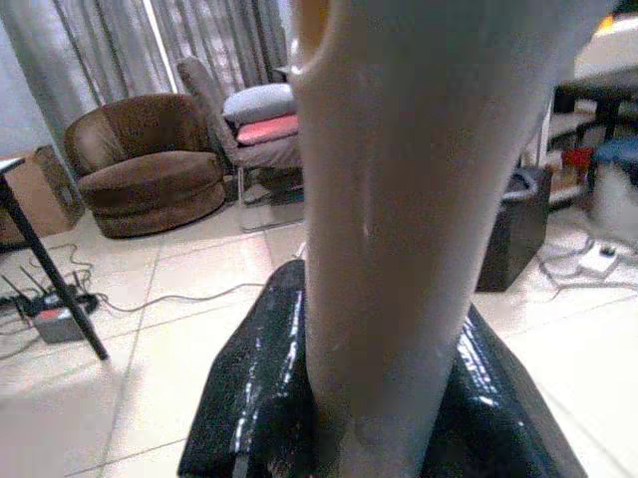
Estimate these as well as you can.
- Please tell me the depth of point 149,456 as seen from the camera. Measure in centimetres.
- 95.1 cm
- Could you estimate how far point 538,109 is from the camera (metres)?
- 0.051 m
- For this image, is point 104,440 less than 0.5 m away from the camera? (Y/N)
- N
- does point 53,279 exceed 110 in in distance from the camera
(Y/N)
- N
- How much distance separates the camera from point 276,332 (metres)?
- 0.062 m
